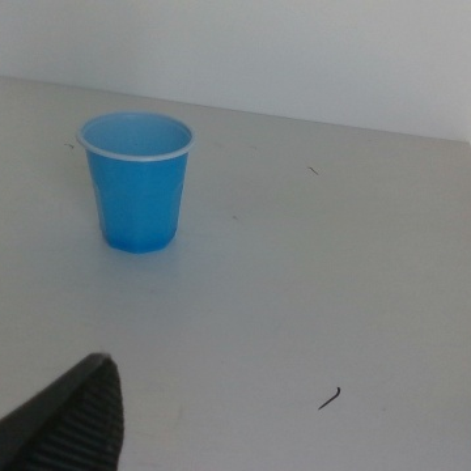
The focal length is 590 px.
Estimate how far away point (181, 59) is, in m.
0.61
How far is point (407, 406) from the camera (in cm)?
31.9
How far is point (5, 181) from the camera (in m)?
0.46
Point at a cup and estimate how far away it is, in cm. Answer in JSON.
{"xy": [138, 143], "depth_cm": 39.8}
